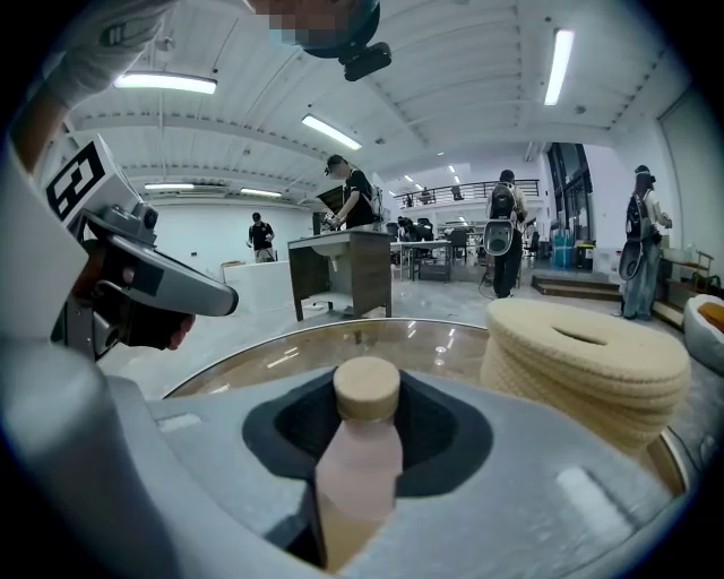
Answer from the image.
(1) distance from camera to point x=272, y=160? Measure in centimetres.
Solution: 308
(2) distance from camera to point x=249, y=312? Measure in centimetres.
Solution: 191
(3) distance from camera to point x=356, y=198? Measure in centimetres.
Solution: 152
(4) distance from camera to point x=213, y=259? Measure in centimetres.
Solution: 410
(5) distance from camera to point x=239, y=156? Measure in centimetres.
Solution: 262
